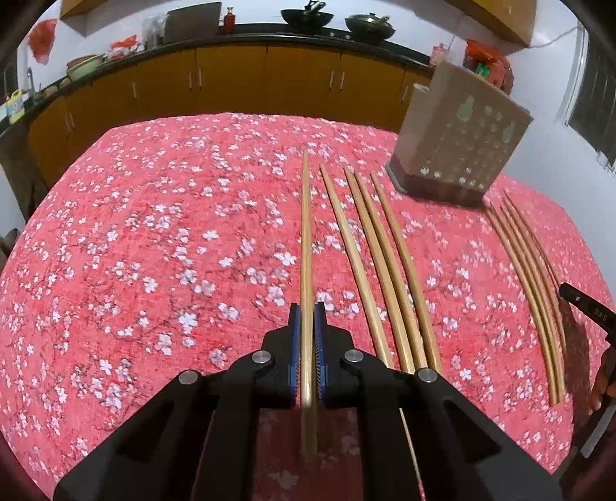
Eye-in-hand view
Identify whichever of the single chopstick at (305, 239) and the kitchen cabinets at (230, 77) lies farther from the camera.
kitchen cabinets

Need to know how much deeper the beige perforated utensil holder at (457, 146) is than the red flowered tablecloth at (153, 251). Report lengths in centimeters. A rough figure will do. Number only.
4

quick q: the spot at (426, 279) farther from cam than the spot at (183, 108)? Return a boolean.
False

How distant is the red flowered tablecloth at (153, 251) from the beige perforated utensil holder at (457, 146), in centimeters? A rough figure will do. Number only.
28

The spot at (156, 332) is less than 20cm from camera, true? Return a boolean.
True

